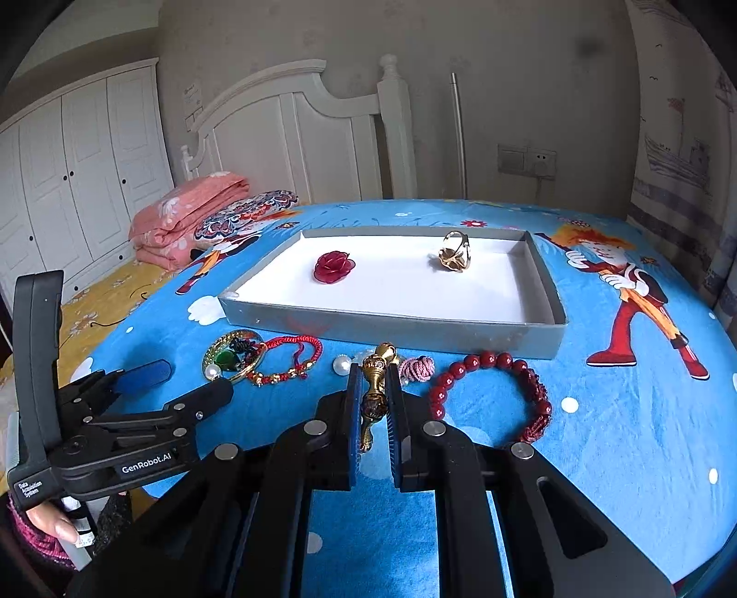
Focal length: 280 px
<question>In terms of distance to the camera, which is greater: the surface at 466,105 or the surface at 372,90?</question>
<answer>Looks like the surface at 372,90.</answer>
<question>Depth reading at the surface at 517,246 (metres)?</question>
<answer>Estimated at 0.292 m.</answer>
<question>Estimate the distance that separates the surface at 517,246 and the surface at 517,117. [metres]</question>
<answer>approx 0.597 m</answer>
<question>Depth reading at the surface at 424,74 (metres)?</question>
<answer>Its depth is about 0.638 m.</answer>
